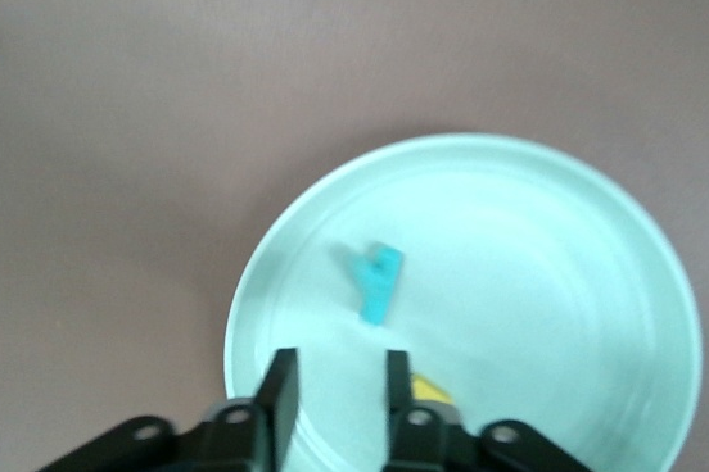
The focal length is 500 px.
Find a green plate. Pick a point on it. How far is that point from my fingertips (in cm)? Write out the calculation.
Where the fingertips would meet: at (344, 381), depth ≈ 16.4 cm
Green plate: at (543, 304), depth ≈ 22.3 cm
Ahead = object depth − fingertip depth = 22.3 − 16.4 = 5.9 cm
Right of the fingertips ≈ 8.6 cm
Down from the fingertips ≈ -1.3 cm
Total distance = √(ahead² + right² + down²) = √(5.9² + 8.6² + (-1.3)²) = 10.5 cm
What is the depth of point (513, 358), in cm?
22.7
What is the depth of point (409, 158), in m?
0.204
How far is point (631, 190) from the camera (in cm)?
22.1
